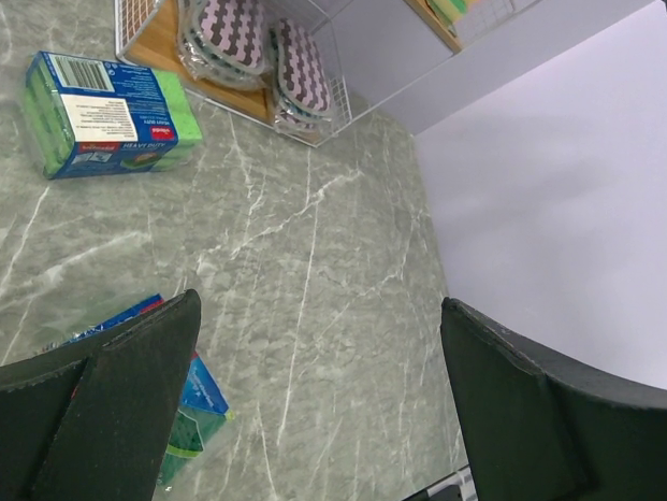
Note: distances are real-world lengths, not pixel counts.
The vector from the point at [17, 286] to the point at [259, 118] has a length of 36 centimeters.
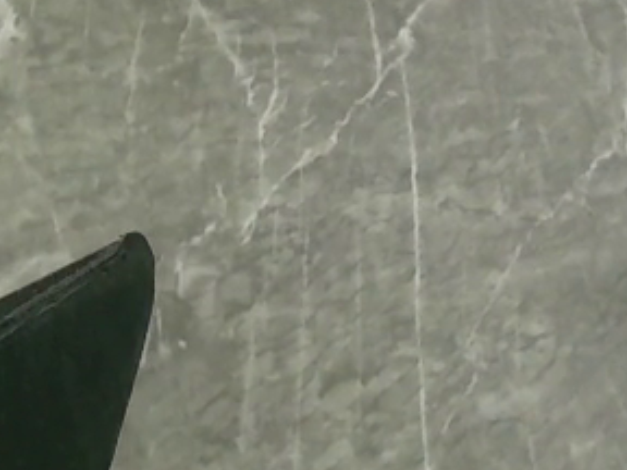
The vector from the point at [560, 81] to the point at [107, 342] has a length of 59 centimeters.
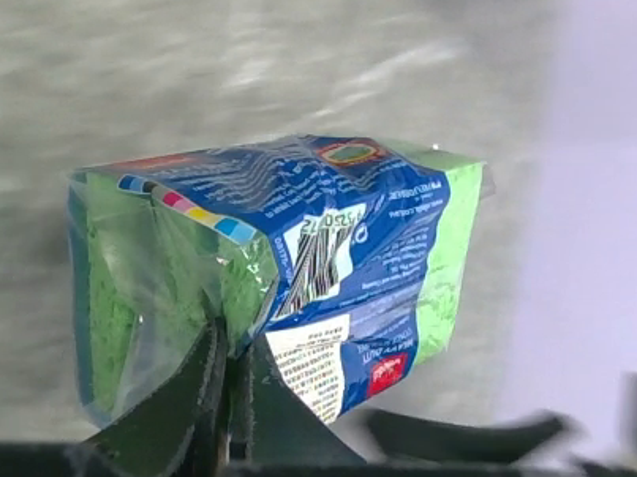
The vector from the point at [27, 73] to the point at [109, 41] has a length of 4 centimeters.
